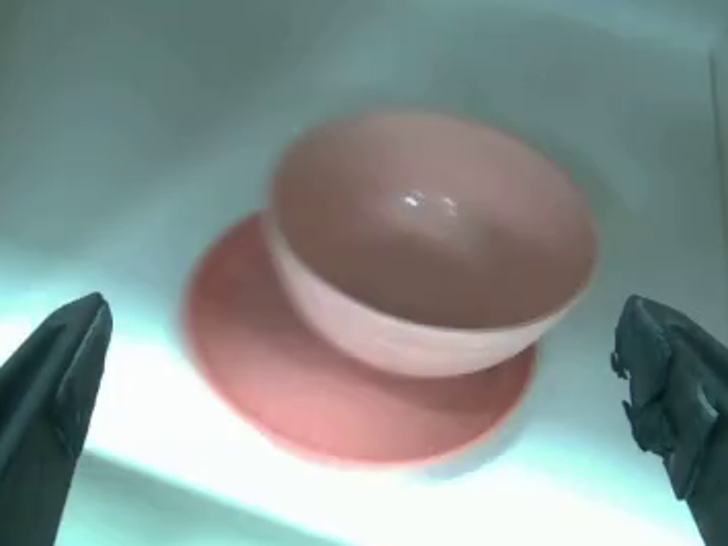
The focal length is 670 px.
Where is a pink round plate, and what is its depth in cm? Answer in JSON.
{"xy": [364, 417], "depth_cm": 27.9}
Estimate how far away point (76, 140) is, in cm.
38.3
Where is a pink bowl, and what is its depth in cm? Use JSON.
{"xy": [433, 241], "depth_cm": 32.7}
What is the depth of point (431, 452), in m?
0.271
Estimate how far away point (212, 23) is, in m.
0.462
